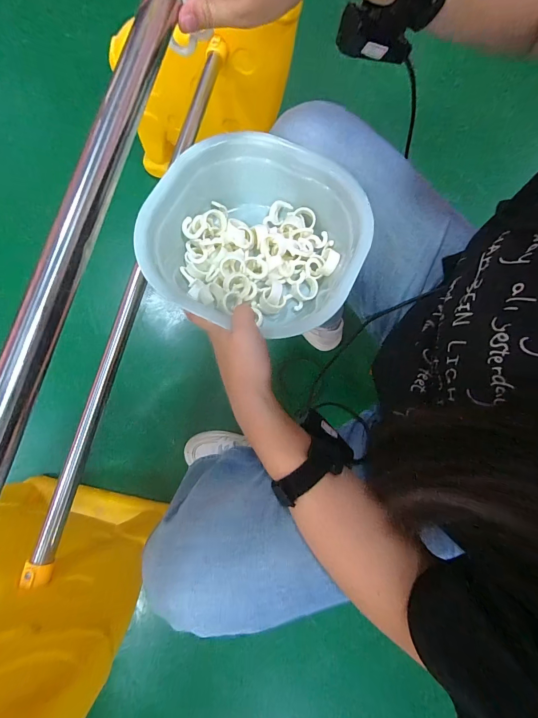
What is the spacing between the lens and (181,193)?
40.0cm

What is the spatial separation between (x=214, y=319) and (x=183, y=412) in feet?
1.840

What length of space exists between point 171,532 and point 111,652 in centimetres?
15.5

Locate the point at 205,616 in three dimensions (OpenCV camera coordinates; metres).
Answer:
(-0.055, 0.225, 0.293)

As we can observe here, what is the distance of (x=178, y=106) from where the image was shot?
0.690 meters

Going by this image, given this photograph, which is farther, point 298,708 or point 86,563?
point 298,708

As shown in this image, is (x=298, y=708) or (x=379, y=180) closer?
(x=379, y=180)

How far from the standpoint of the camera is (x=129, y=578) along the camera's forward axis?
1.501ft

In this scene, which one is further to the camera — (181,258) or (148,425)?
(148,425)

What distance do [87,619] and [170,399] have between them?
517 millimetres

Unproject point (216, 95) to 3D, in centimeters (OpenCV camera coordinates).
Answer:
(-9.8, -48.8, 62.2)

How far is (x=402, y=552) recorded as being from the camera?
0.909 ft

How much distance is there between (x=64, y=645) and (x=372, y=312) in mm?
513

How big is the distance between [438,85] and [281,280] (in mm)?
477

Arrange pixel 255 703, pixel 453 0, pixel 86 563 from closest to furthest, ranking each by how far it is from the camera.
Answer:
pixel 453 0 < pixel 86 563 < pixel 255 703

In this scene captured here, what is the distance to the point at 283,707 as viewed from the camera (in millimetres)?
770

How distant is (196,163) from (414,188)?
0.875ft

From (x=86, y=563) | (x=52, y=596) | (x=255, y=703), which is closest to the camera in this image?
(x=52, y=596)

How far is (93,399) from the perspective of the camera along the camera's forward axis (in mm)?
478

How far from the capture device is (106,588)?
0.419 m

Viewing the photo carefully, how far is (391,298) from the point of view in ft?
1.546

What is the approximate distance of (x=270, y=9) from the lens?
0.830 feet

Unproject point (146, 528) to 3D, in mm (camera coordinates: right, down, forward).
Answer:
(-236, 325, 644)
